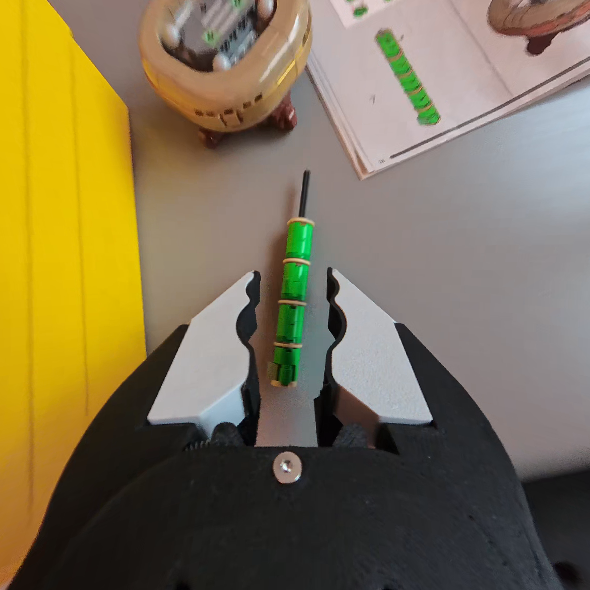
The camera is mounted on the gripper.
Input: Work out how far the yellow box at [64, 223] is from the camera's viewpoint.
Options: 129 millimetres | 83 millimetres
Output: 129 millimetres
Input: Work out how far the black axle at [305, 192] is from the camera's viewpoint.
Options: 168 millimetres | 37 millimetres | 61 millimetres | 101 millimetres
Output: 168 millimetres
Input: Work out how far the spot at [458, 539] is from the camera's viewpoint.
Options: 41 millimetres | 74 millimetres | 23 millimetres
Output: 41 millimetres
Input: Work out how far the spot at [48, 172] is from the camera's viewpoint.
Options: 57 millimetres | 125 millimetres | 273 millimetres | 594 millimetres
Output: 125 millimetres
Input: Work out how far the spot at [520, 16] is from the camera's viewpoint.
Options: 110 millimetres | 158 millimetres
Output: 158 millimetres
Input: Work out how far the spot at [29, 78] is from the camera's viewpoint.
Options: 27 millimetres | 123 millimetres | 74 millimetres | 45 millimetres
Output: 123 millimetres
